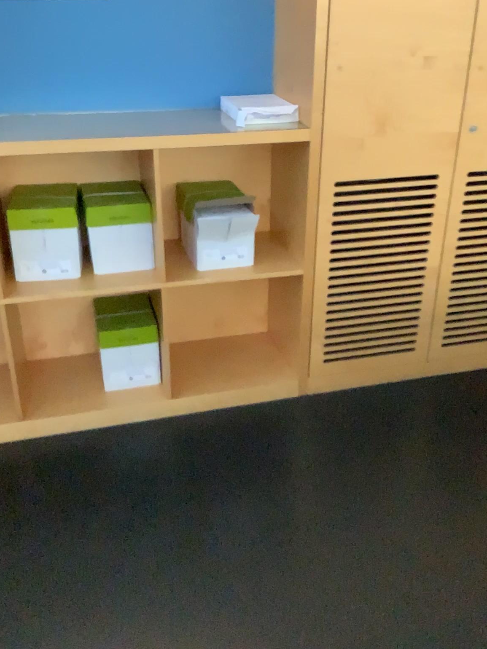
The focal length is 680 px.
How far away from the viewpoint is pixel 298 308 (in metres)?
2.69

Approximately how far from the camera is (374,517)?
2.14 meters

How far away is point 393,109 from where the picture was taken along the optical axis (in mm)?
2330

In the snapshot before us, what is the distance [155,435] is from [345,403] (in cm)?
76

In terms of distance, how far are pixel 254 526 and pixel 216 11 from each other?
71.0 inches

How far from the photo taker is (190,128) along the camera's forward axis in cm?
247

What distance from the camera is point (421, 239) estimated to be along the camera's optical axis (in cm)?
260

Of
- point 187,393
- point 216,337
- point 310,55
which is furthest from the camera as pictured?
point 216,337

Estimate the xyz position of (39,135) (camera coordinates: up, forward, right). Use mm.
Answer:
(634, 2261, -683)

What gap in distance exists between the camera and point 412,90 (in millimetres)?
2314

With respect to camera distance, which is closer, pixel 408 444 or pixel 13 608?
pixel 13 608

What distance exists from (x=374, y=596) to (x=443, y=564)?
25 centimetres

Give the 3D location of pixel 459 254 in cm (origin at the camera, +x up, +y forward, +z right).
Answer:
(28, 269, 86)

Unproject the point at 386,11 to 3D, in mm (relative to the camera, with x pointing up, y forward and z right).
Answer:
(1024, 2173, 469)

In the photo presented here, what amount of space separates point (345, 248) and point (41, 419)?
1299 mm

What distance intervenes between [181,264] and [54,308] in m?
0.59

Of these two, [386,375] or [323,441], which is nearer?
[323,441]

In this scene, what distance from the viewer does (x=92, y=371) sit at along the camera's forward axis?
280 cm

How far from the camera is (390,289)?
2.68 meters

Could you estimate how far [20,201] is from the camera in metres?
2.32

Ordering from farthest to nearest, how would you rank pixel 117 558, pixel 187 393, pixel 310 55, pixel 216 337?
pixel 216 337 > pixel 187 393 > pixel 310 55 > pixel 117 558

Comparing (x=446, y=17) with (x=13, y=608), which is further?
(x=446, y=17)

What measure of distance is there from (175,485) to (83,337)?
91 cm
